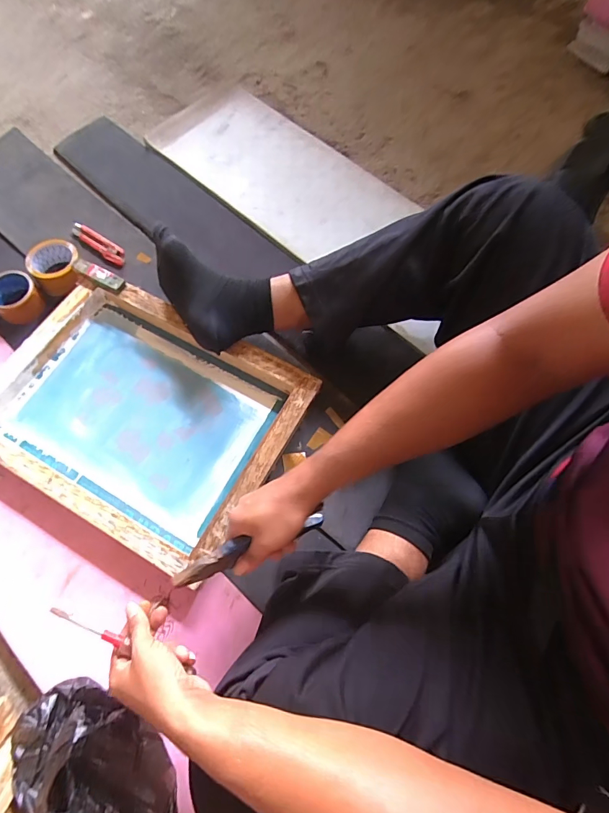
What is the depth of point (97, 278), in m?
0.71
